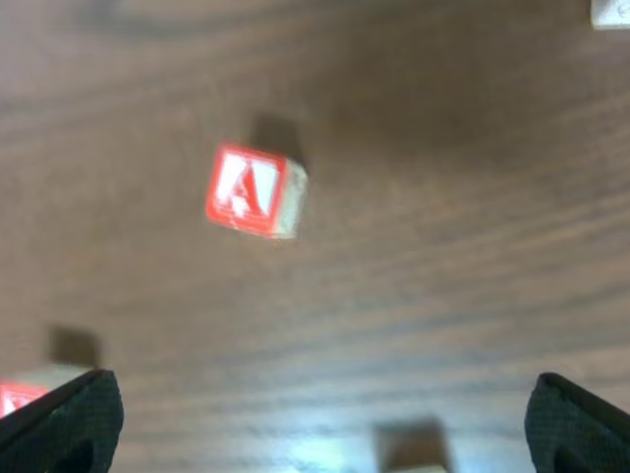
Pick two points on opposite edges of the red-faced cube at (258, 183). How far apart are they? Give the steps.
Physical span ≈ 3.1 cm
Edges: (248, 231), (265, 153)
Apparent span = √((265 − 248)² + (231 − 153)²) = 80 px
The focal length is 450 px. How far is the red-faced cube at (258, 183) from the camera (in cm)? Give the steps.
Distance = focal length × physical span ÷ apparent span = 450 × 3.1 ÷ 80 = 17.4 cm
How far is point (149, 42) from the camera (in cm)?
22.0
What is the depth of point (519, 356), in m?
0.19
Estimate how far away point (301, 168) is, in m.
0.20
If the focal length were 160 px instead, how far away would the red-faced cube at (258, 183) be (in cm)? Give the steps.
Distance = focal length × physical span ÷ apparent span = 160 × 3.1 ÷ 80 = 6.2 cm
